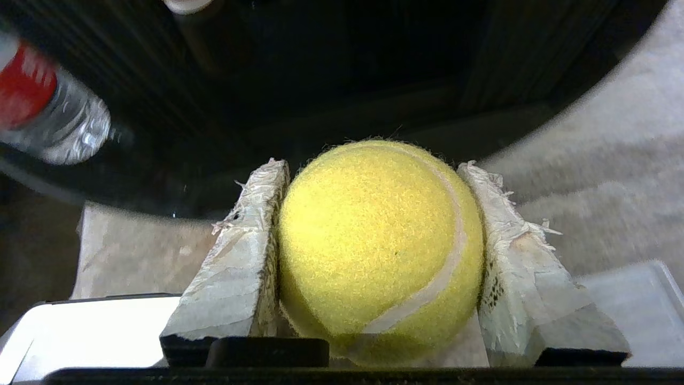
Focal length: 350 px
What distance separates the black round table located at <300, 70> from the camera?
Approx. 12.6 in
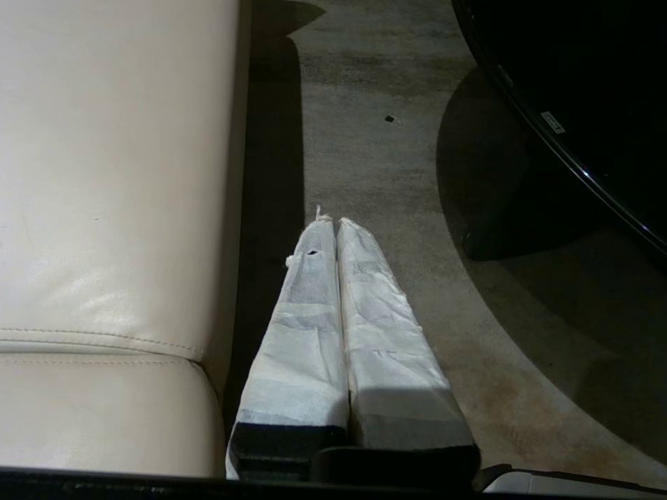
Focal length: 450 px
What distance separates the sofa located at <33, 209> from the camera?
Approx. 11.6 in
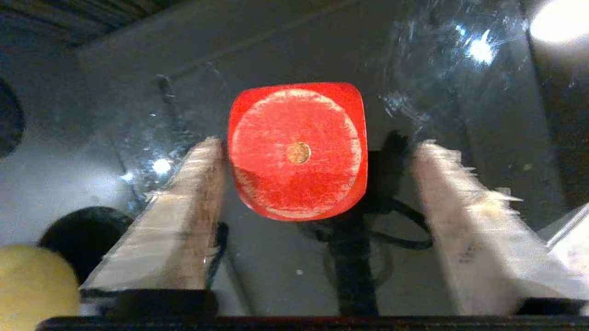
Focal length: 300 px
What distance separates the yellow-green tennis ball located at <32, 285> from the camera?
Approx. 5.5 in
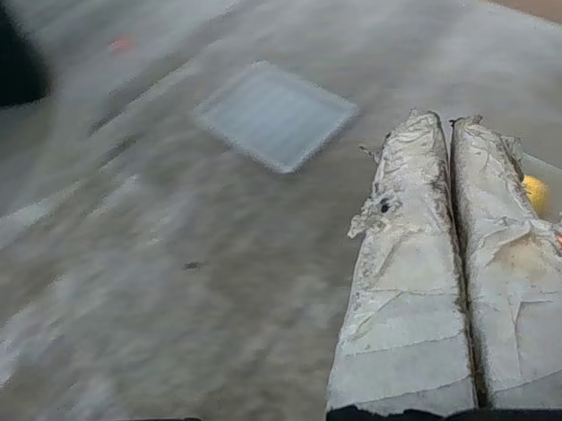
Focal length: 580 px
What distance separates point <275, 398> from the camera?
Approx. 30.2 in
